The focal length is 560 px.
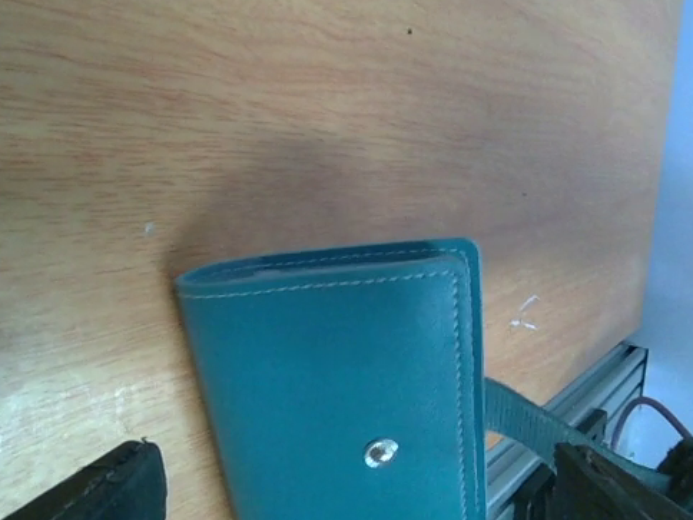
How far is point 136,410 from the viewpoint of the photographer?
14.1cm

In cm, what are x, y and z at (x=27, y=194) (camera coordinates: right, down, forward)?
(-6.5, -1.3, 11.5)

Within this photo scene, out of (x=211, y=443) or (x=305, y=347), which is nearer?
(x=305, y=347)

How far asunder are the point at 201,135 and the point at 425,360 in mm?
81

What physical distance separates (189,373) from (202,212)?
0.044 m

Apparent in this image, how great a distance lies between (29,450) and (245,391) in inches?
1.94

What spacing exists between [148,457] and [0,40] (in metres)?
0.083

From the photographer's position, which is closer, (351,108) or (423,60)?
(351,108)

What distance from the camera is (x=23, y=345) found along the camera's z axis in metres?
0.118

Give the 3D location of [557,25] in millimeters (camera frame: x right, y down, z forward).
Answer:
(123, -136, 326)

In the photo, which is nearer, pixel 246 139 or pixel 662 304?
pixel 246 139

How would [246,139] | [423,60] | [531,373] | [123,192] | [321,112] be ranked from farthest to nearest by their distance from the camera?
[531,373] → [423,60] → [321,112] → [246,139] → [123,192]

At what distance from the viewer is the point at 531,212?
0.333 m

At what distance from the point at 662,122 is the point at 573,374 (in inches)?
12.44

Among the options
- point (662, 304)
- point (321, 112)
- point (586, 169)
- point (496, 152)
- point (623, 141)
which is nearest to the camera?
point (321, 112)

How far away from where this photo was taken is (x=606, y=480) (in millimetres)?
78

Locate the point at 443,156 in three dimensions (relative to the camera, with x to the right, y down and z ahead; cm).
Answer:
(4.2, -4.4, 24.3)

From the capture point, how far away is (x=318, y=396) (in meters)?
0.142

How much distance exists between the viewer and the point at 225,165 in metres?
0.154

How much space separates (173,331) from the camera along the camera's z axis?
0.482ft

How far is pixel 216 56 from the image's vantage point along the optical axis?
0.147 meters

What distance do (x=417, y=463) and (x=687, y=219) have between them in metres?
0.622

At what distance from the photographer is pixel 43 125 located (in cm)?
11.6
